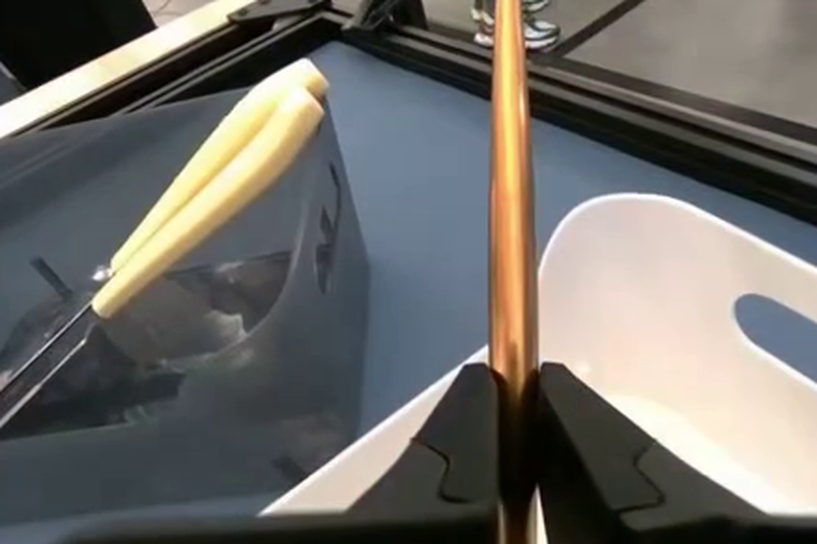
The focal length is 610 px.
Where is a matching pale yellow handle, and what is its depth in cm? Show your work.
Pixel: (260, 163)
Endpoints: (109, 317), (315, 101)
Size in pixels = √((315 - 109)² + (317 - 101)²) = 298 px
Real size ≈ 10.9 cm
Depth = focal length × real size / size in pixels = 610 × 10.9 / 298 = 22.3 cm
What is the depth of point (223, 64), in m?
0.421
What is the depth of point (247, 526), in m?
0.037
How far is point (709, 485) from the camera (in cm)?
6.6
